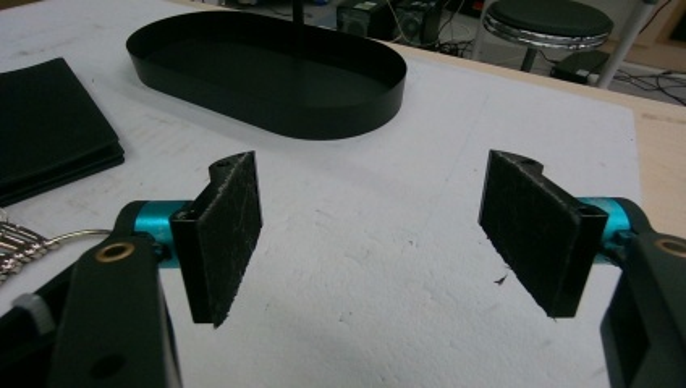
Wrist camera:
farther item, the tray seen at 267,68 vs point 292,185 - The tray seen at 267,68.
farther item, point 502,172 vs point 309,164 - Point 309,164.
farther item, point 424,253 vs point 227,41 - Point 227,41.
farther item, point 241,371 vs point 503,282 - Point 503,282.
